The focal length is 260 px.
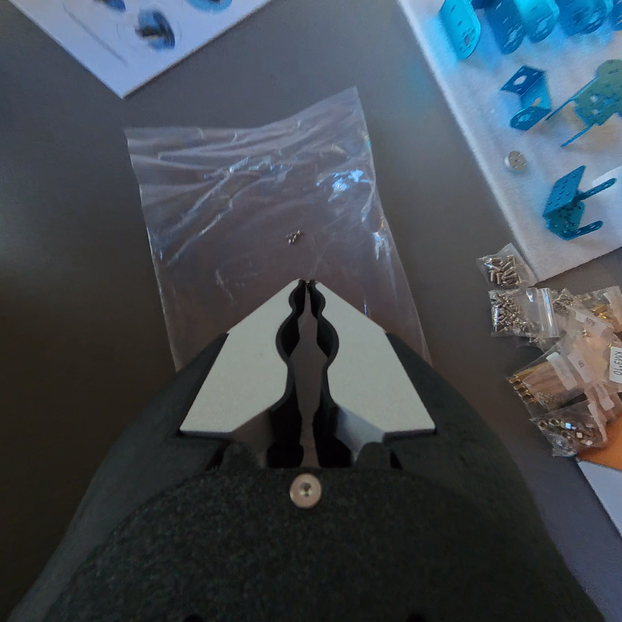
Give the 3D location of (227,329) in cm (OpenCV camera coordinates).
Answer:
(-5.7, 1.3, 17.8)

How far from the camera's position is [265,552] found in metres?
0.042

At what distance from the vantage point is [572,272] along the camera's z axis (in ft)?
0.785

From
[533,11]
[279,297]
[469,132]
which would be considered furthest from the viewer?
[533,11]

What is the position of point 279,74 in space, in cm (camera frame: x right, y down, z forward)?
(-2.6, -20.1, 22.1)

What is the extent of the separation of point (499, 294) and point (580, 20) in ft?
1.069

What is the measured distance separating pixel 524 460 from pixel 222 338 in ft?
0.798

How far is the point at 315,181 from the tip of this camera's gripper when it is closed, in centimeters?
10.4

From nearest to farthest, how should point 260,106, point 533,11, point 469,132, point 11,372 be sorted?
point 11,372 → point 260,106 → point 469,132 → point 533,11

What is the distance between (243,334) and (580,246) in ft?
1.043

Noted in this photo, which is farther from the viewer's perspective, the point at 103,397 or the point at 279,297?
the point at 103,397

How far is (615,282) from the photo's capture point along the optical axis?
0.807 feet

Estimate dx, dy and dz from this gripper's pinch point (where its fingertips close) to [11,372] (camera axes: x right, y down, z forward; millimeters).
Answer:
(-174, 51, 0)

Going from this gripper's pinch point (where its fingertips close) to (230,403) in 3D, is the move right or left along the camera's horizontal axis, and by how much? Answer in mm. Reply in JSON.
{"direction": "left", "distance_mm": 21}

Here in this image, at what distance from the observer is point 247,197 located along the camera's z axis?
19.7 centimetres

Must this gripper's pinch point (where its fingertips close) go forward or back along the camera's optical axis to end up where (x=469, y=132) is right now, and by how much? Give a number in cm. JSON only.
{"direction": "forward", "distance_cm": 9.0}

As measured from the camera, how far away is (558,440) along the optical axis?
198 millimetres

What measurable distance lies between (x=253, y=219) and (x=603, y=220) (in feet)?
1.080

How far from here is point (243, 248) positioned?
0.190m

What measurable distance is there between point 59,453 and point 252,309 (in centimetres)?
13.7

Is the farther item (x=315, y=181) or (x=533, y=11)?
(x=533, y=11)

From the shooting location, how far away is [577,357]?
195 millimetres

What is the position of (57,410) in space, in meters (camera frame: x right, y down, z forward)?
(-0.149, 0.059, 0.153)

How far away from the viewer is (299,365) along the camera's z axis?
183mm

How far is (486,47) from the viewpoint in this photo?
26.5 cm

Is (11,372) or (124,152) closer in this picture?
(11,372)

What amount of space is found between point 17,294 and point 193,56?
0.716 feet
